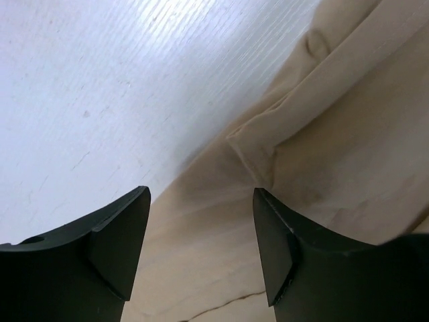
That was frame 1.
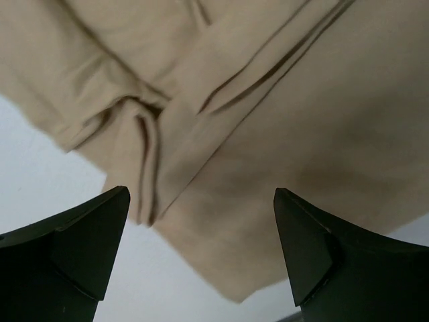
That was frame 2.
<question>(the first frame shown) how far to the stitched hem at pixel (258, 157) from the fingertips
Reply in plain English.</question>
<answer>Straight-line range from the fingertips to the stitched hem at pixel (258, 157): 39 millimeters.</answer>
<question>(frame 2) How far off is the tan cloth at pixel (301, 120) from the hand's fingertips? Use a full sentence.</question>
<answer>The Euclidean distance from the gripper fingertips to the tan cloth at pixel (301, 120) is 77 millimeters.</answer>
